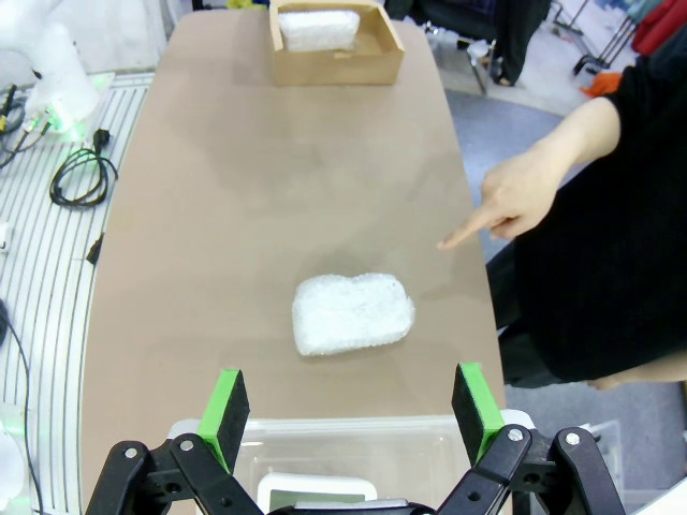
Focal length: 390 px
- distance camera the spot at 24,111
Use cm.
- 71.8 centimetres
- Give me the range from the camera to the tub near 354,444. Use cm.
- 47.2 centimetres
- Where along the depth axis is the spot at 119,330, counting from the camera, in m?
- 0.474 metres
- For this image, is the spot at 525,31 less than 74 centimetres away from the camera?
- Nope
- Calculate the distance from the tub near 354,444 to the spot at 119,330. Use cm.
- 35.2 centimetres
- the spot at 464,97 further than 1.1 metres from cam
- Yep
